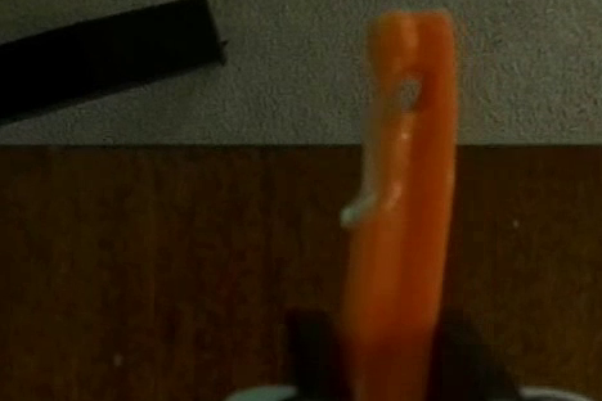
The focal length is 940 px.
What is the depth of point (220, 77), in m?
1.08
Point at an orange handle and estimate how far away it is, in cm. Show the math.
Position in the image: (398, 216)
Endpoints: (351, 240), (446, 251)
Apparent span = sqrt((446 - 351)^2 + (251 - 240)^2) = 96 px
Actual span ≈ 1.6 cm
Distance from the camera = focal length * actual span / apparent span = 940 * 1.6 / 96 = 15.7 cm
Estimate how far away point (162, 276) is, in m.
0.31
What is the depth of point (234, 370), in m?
0.31
